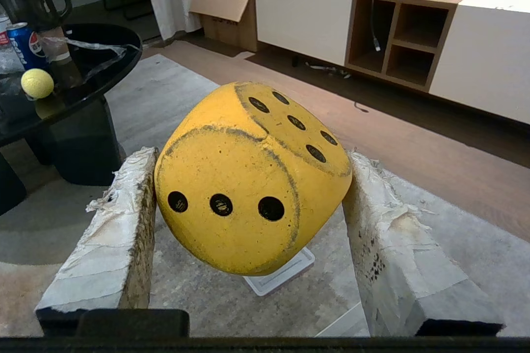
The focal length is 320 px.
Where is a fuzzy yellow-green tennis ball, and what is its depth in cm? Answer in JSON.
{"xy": [36, 81], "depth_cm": 68.4}
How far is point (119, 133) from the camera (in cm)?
138.3
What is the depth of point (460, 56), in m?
1.01
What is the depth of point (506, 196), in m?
0.90
